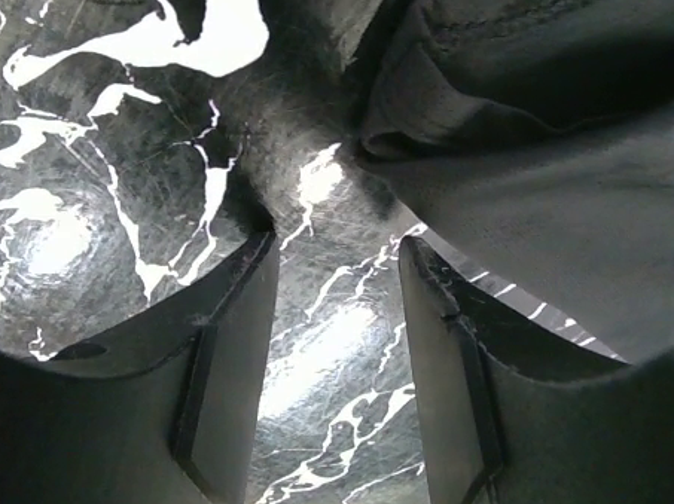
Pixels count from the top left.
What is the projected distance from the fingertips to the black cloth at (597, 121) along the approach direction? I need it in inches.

0.7 inches

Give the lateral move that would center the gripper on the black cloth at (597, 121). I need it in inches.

right 2.5 inches

